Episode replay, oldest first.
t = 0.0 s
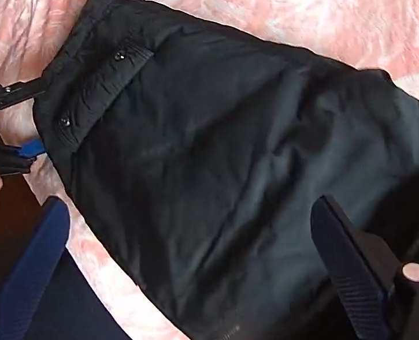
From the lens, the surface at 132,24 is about 317 mm away.
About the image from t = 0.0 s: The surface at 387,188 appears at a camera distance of 226 mm.
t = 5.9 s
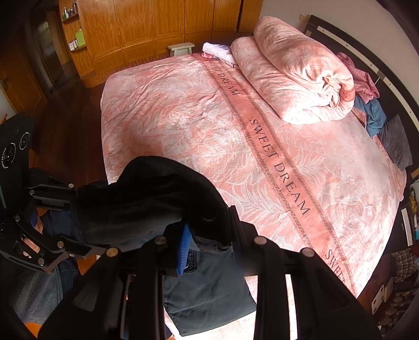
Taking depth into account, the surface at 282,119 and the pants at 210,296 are 708 mm apart.
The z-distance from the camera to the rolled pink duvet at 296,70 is 483 mm.
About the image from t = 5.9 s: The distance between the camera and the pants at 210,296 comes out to 295 mm.
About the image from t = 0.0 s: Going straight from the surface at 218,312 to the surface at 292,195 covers 100 mm.
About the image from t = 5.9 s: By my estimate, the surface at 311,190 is 499 mm from the camera.
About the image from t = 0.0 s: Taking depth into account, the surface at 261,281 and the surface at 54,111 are 257 mm apart.
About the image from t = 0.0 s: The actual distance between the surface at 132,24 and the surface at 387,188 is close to 268 mm.
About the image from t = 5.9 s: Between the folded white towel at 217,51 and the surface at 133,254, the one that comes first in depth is the surface at 133,254.
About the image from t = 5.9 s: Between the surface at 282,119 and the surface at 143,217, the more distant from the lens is the surface at 282,119.
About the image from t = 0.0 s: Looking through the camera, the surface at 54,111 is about 337 mm away.
